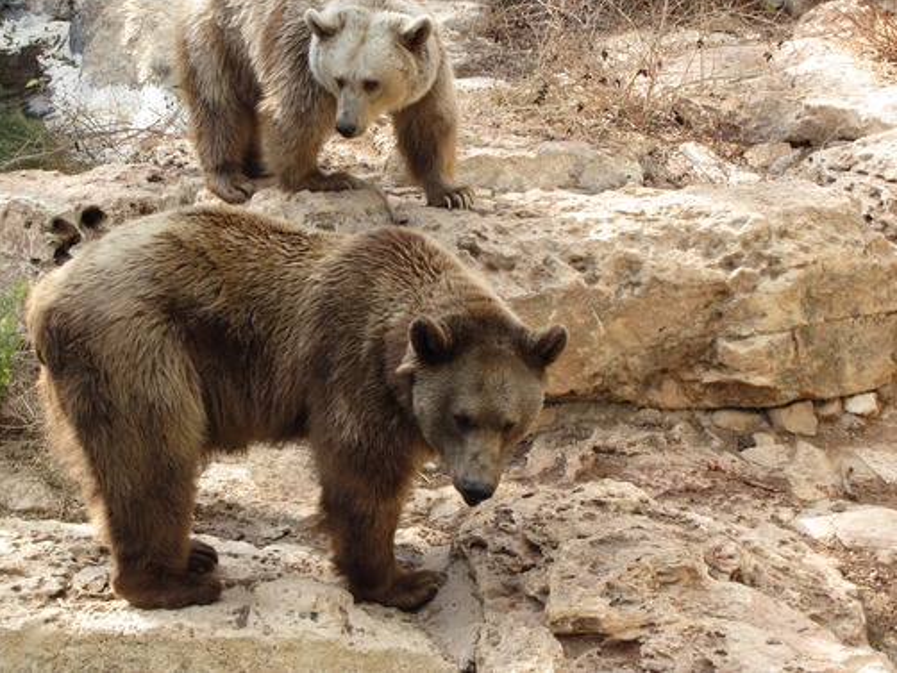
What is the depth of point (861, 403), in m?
7.000
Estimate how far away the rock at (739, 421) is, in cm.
691.4
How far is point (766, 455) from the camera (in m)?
6.605
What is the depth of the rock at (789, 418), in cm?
690.2
